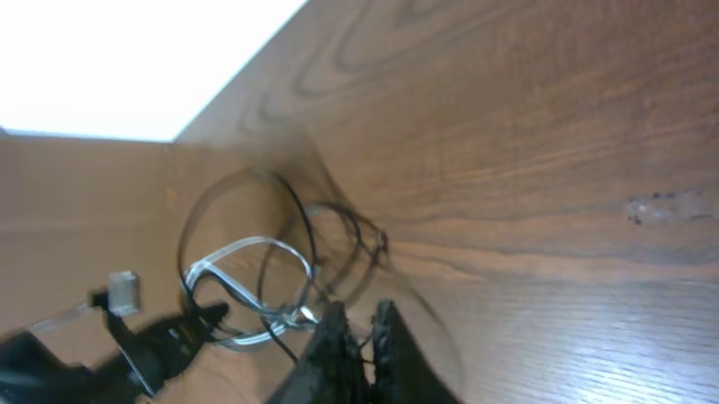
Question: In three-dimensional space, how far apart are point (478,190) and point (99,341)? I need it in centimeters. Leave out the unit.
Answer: 101.7

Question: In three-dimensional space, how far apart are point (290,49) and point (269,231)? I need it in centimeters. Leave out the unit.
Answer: 26.9

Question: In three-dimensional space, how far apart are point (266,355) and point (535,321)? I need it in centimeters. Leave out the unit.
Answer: 46.6

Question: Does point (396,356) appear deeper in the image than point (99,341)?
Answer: no

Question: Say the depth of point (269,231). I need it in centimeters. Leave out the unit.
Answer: 57.0

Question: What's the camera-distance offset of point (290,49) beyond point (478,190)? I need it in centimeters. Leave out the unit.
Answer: 21.1

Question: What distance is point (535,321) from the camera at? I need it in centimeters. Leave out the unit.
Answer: 25.7

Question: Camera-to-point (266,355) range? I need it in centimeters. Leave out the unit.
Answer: 59.5

